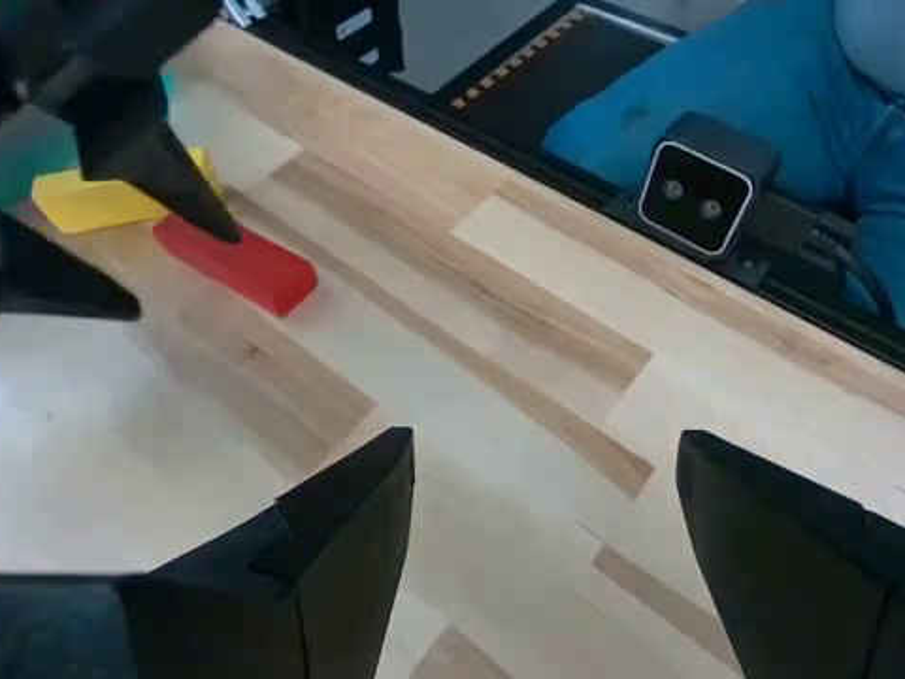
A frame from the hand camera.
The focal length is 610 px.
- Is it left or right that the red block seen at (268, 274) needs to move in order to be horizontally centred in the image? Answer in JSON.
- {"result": "right"}
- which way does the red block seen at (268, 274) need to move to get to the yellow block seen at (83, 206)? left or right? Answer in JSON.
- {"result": "left"}
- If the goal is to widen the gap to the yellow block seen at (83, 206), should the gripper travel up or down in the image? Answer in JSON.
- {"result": "down"}
